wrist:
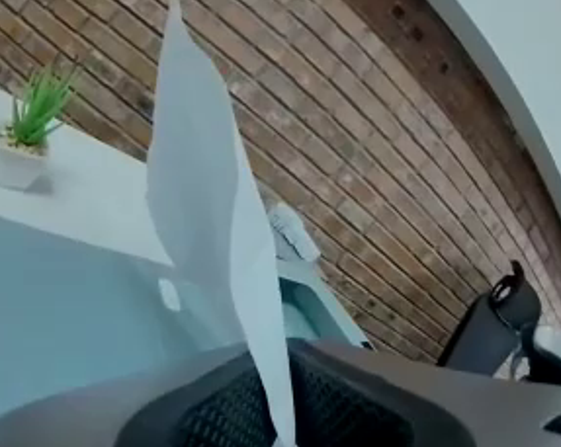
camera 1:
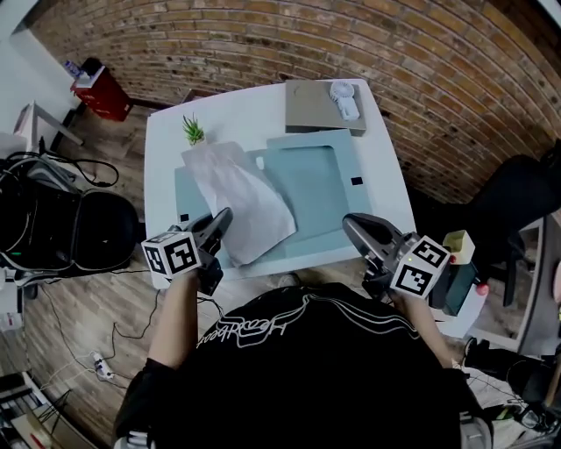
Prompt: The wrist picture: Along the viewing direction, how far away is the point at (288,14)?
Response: About 57.4 cm from the camera.

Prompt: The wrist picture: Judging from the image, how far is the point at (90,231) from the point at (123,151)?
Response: ~46.4 cm

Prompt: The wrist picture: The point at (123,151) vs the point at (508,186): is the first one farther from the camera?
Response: No.

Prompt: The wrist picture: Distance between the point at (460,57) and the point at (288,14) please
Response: It comes to 47.5 cm.

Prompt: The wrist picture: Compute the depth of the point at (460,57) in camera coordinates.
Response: The depth is 64.8 cm.

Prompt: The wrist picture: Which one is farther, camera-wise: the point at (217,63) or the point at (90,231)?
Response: The point at (217,63), I'd say.

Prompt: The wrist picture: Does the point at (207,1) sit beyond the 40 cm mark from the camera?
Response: Yes.

